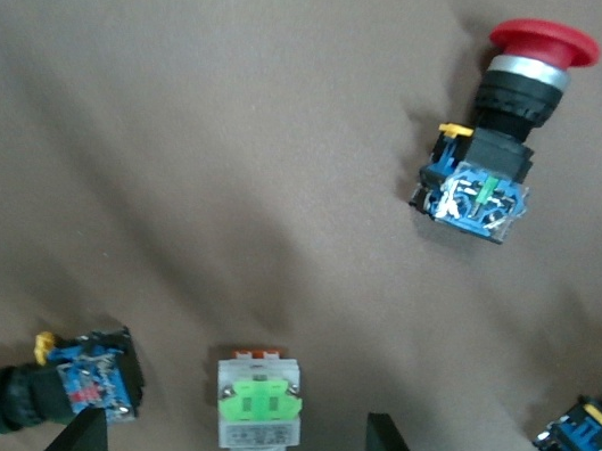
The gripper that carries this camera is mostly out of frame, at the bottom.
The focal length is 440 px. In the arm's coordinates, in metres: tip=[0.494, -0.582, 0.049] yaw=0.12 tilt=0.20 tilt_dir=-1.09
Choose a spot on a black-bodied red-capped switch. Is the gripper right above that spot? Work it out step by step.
Black-bodied red-capped switch: at (495, 136)
Spot straight below the gripper: (236, 398)
Gap right in the image ≈ 0.100 m
Gap up in the image ≈ 0.106 m
Image right, in the arm's axes = (cos(yaw), sin(yaw)) = (cos(0.12), sin(0.12)) = (0.993, 0.120)
Image up, in the arm's axes = (-sin(yaw), cos(yaw)) = (-0.120, 0.993)
Move = gap right × image right + gap up × image up = 0.100 × (0.993, 0.120) + 0.106 × (-0.120, 0.993) = (0.087, 0.117) m
Target = tip + move = (0.494, -0.582) + (0.087, 0.117) = (0.581, -0.465) m
Distance to move = √(0.087² + 0.117²) = 0.146 m
Lined up (within 0.02 m)? 0.146 ≥ 0.02, so no
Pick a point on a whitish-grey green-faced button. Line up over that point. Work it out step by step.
Whitish-grey green-faced button: at (260, 413)
Spot straight below the gripper: (236, 398)
Gap right in the image ≈ 0.010 m
Gap up in the image ≈ -0.008 m
Image right, in the arm's axes = (cos(yaw), sin(yaw)) = (cos(0.12), sin(0.12)) = (0.993, 0.120)
Image up, in the arm's axes = (-sin(yaw), cos(yaw)) = (-0.120, 0.993)
Move = gap right × image right + gap up × image up = 0.010 × (0.993, 0.120) + (-0.008) × (-0.120, 0.993) = (0.011, -0.007) m
Target = tip + move = (0.494, -0.582) + (0.011, -0.007) = (0.505, -0.589) m
Distance to move = √(0.011² + (-0.007)²) = 0.013 m
Lined up before moving (within 0.02 m)? 0.013 < 0.02, so yes
